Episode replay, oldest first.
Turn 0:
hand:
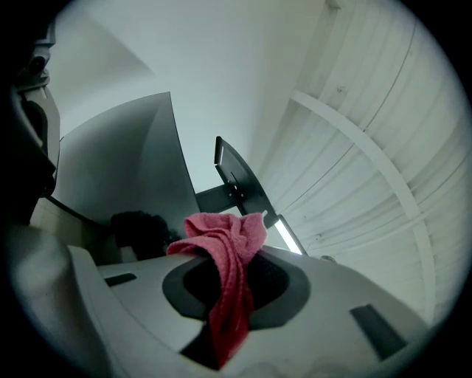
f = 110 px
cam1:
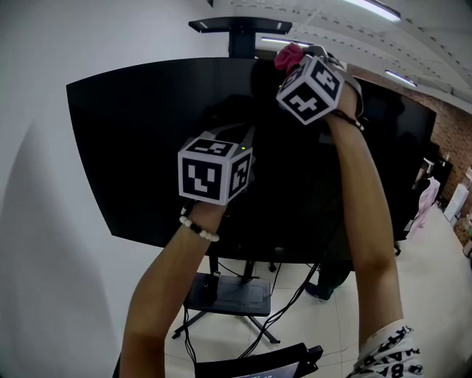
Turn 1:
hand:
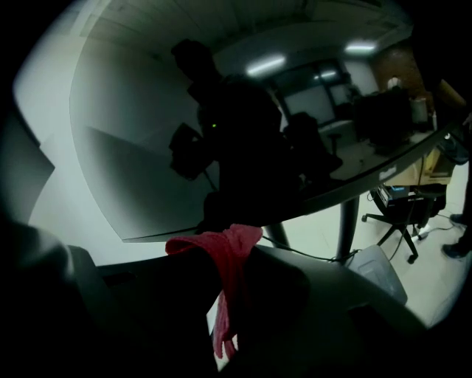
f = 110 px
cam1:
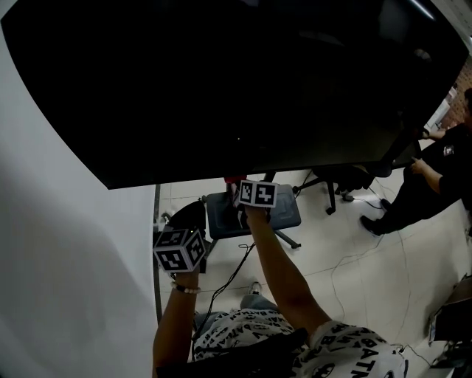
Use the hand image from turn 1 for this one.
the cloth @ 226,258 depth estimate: 7.8 centimetres
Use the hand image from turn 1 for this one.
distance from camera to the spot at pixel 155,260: 4.7 centimetres
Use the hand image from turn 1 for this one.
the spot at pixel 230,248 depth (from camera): 8.6 centimetres
